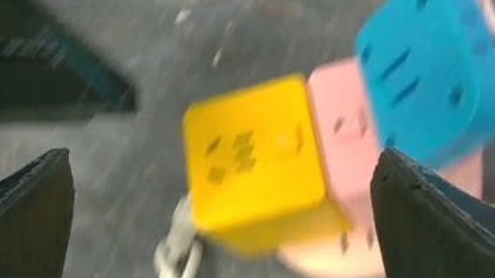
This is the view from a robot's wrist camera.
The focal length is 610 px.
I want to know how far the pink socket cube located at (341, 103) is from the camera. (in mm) 254
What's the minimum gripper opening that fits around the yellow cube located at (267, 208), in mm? 58
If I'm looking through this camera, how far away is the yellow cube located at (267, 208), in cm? 24.8
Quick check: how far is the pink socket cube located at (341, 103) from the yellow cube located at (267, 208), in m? 0.053
